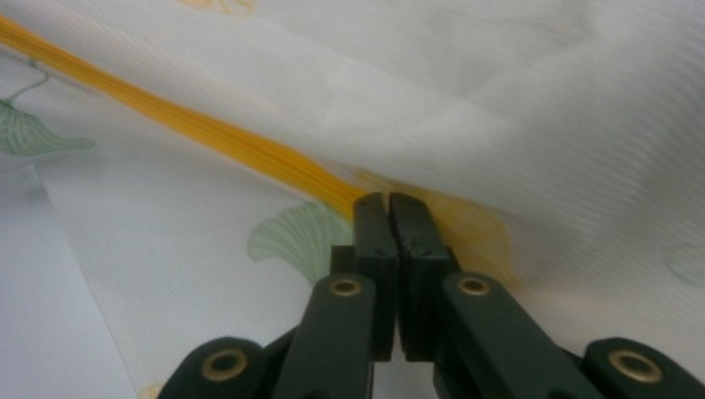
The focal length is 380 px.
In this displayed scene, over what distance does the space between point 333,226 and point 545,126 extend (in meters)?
0.063

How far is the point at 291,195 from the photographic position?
0.400ft

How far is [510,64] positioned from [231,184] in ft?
0.308

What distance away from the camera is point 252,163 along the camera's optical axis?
0.122 meters

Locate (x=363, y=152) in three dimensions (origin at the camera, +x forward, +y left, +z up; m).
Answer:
(0.094, -0.003, 0.011)

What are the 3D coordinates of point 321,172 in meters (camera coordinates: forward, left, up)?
(0.108, 0.009, 0.008)

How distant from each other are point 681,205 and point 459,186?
0.044 m

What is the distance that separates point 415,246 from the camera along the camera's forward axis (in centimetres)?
7.5

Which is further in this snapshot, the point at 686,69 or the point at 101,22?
the point at 101,22

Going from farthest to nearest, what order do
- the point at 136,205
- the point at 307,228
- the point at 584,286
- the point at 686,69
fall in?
1. the point at 136,205
2. the point at 307,228
3. the point at 584,286
4. the point at 686,69

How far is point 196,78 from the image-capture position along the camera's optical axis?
0.104 m

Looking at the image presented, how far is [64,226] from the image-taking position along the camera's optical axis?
6.53 inches

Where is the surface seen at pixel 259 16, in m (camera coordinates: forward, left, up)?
(0.102, 0.025, 0.049)

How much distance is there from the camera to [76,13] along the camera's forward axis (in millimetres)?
109

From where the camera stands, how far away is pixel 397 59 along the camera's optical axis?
94 millimetres

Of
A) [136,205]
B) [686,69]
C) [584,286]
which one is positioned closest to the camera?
[686,69]

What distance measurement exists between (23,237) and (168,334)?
95 millimetres

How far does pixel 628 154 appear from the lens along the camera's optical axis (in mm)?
76

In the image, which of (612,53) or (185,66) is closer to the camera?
(612,53)

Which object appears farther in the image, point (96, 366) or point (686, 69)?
point (96, 366)

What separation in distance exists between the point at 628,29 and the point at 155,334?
0.528ft

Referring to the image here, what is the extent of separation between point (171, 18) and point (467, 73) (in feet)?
0.269

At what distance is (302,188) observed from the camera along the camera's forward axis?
0.383ft
